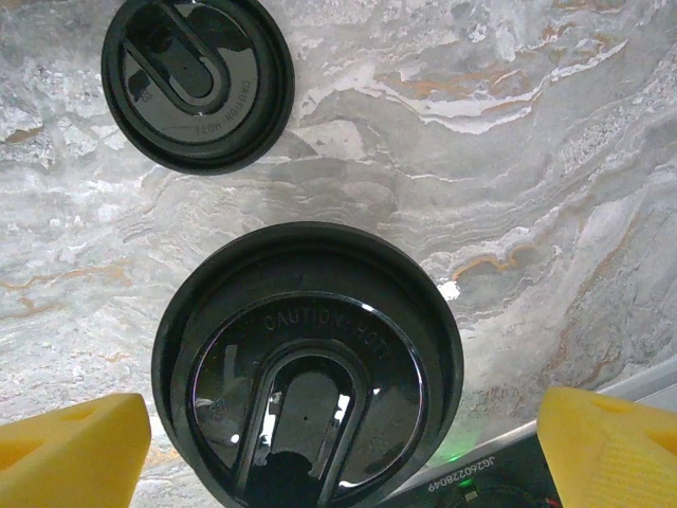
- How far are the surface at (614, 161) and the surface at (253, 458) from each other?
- 229mm
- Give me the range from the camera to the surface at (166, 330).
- 114mm
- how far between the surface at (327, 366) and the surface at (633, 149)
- 214mm
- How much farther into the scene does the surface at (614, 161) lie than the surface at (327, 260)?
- 111mm
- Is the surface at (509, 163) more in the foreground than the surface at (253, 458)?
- no
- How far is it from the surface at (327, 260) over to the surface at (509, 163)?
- 151mm
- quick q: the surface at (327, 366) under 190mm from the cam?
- yes
